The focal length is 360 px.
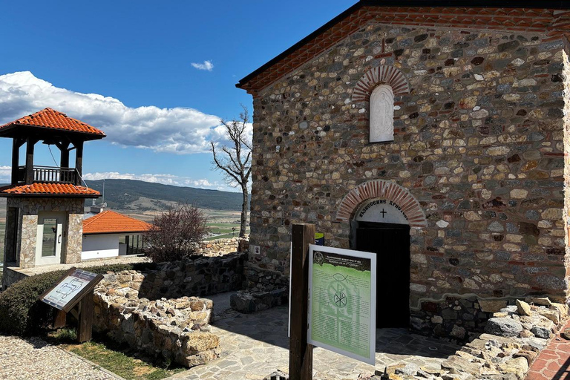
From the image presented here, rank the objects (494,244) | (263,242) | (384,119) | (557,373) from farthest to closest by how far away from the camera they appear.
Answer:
1. (263,242)
2. (384,119)
3. (494,244)
4. (557,373)

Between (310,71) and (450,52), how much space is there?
376cm

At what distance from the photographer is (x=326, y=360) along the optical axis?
648 centimetres

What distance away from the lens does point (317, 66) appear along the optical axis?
1000cm

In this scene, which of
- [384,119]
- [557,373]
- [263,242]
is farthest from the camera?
[263,242]

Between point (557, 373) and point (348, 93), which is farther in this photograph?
point (348, 93)

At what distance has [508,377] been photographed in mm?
3889

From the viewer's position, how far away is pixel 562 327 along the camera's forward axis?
5.95 metres

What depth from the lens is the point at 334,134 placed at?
31.1ft

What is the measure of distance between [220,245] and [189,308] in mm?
10958

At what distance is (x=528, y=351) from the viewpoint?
4.68 metres

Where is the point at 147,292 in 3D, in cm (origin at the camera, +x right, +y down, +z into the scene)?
(-411, 307, 1084)

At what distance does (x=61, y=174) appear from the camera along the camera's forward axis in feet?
54.9

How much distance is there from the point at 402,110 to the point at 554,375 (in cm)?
562

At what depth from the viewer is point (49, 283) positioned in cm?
930

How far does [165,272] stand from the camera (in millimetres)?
11086

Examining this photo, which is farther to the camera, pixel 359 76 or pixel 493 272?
pixel 359 76

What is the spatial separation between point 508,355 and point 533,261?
8.85ft

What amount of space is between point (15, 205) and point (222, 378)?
48.3ft

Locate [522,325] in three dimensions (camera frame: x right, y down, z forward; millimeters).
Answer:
(3600, 2050, 5500)

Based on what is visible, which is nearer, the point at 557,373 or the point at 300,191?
the point at 557,373

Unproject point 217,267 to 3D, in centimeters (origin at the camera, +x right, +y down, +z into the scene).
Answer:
(-224, 258, 1210)

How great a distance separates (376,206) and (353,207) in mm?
552
